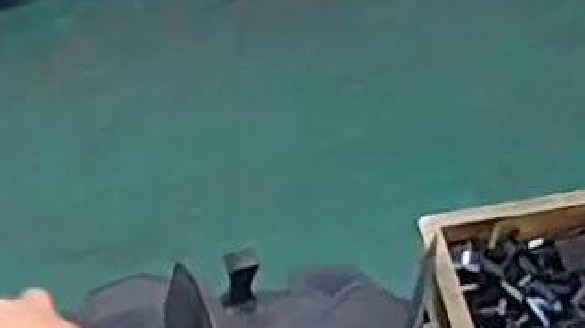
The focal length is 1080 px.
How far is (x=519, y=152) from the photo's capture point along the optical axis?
0.901m

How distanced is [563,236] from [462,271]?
7.6 centimetres

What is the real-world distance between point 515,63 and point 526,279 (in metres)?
0.278

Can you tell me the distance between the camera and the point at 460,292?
656 mm

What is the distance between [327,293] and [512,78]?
303mm

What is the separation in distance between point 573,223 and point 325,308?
0.172 m

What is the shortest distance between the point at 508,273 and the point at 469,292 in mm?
32

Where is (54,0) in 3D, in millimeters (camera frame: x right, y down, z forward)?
(-240, -165, 1129)

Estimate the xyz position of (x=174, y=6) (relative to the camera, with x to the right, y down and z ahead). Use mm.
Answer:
(-117, -157, 1102)

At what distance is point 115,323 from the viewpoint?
2.354 ft

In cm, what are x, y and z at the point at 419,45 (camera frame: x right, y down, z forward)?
(11.5, -10.7, 97.4)

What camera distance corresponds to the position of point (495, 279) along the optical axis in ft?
2.237

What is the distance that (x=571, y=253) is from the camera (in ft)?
2.278

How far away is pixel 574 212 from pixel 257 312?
0.219 metres

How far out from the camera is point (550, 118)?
88.4 cm

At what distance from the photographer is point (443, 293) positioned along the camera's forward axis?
25.91 inches

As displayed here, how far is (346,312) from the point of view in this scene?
0.701 metres

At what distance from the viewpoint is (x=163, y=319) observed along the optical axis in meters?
0.684
